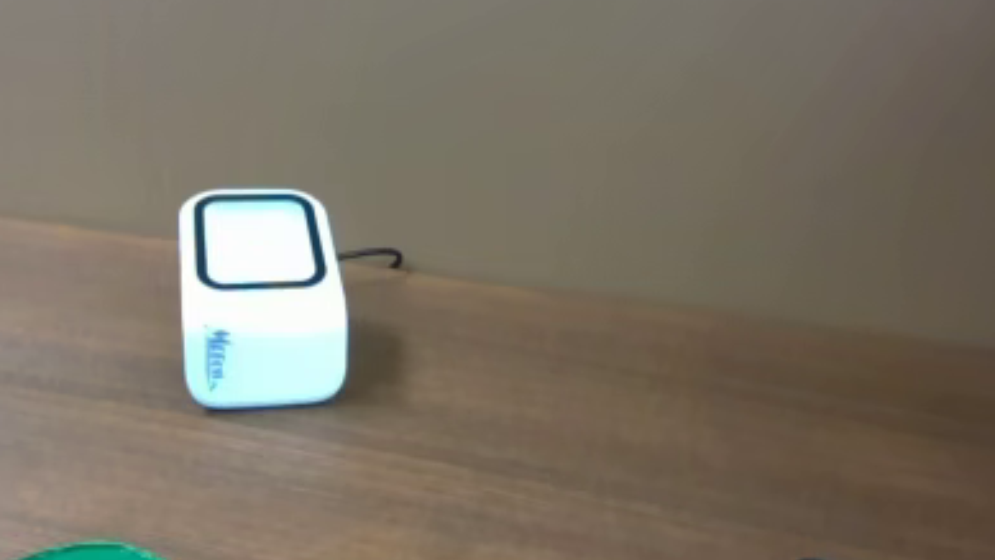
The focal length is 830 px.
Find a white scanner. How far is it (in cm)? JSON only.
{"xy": [264, 297], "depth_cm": 44.8}
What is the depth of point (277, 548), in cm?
36.4
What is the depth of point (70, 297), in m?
0.568
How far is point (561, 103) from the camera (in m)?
0.571
